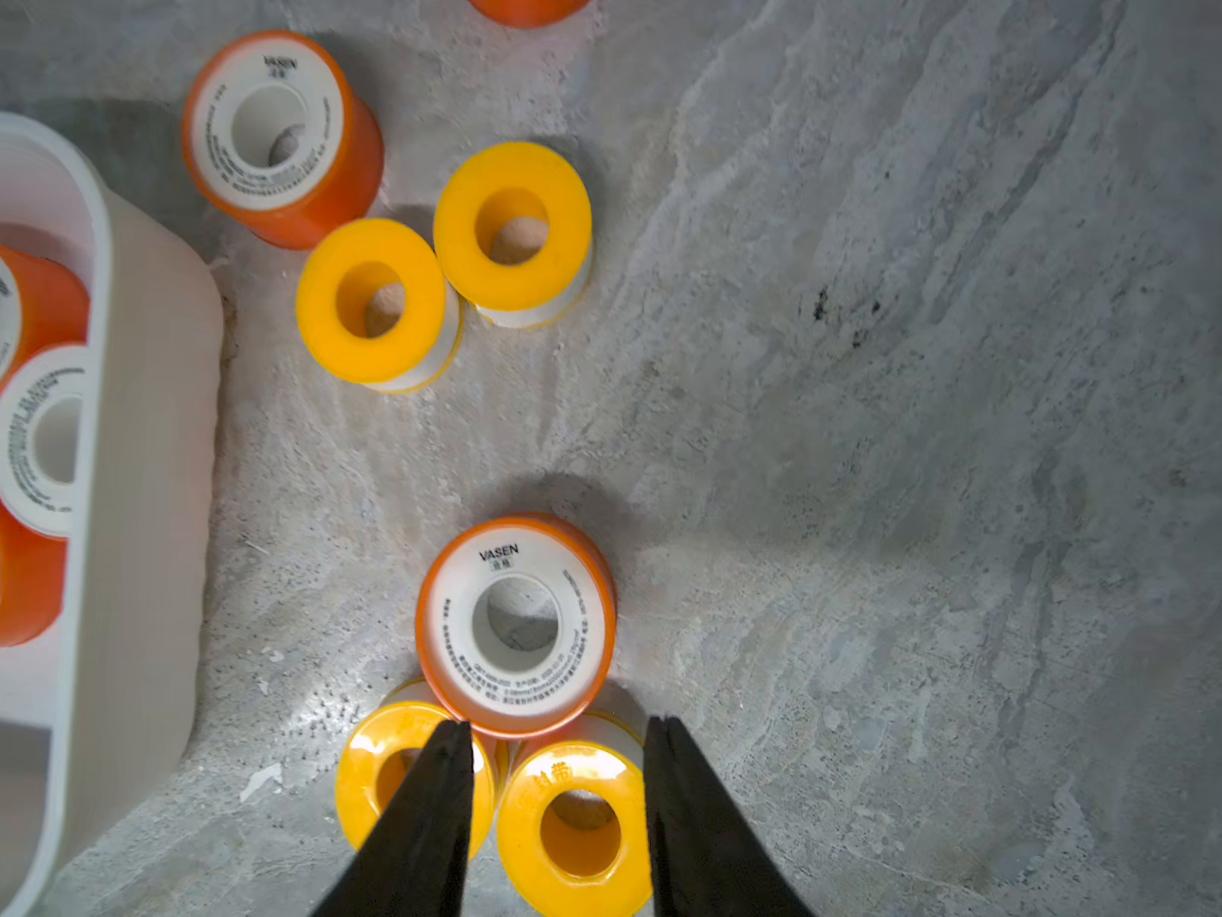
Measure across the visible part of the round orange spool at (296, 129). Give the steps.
Physical span ≈ 6.7 cm
Opposite edges: (204, 195), (352, 90)
Span in the image = √((352 − 204)² + (195 − 90)²) = 181 px
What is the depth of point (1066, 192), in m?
0.18
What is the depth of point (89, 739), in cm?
16.1
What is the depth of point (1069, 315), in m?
0.18
